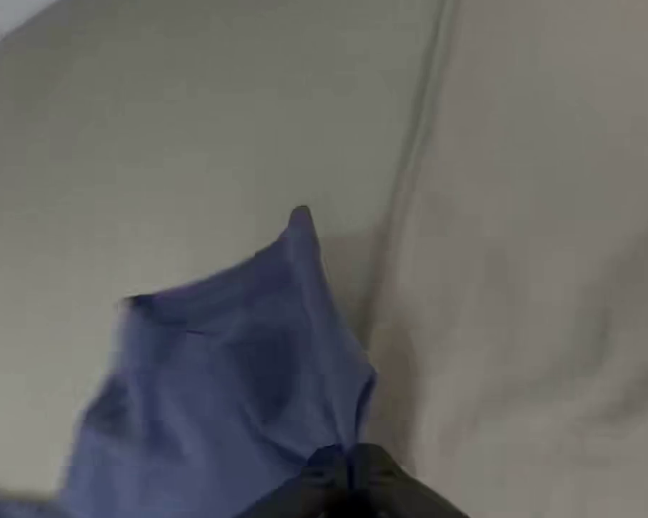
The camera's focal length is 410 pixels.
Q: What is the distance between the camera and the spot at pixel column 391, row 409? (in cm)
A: Roughly 16cm.
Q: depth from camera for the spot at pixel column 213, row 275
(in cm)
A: Roughly 21cm from the viewpoint.
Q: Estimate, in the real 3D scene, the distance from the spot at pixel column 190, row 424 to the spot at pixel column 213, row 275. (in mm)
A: Looks like 77mm.
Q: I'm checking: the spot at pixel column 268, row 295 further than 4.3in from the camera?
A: yep
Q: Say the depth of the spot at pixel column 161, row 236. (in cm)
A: Approximately 24cm.
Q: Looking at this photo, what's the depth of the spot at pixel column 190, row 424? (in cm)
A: 18cm.
